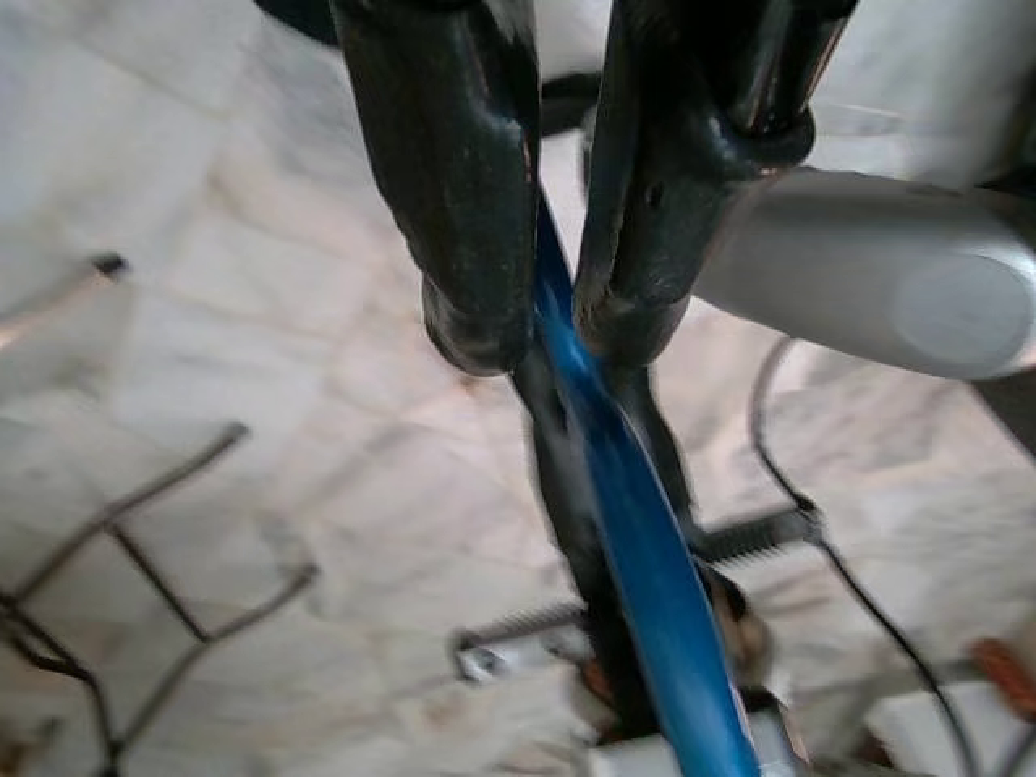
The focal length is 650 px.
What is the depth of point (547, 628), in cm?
21.8
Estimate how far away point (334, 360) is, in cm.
101.9
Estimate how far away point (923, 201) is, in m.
0.285
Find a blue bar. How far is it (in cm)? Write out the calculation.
Location: (648, 567)
Endpoints: (597, 508), (662, 487)
Span in pixels = sqrt((662 - 597)**2 + (508 - 487)**2) = 68 px
Real span ~ 1.1 cm
Depth = focal length * real span / span in pixels = 650 * 1.1 / 68 = 10.5 cm
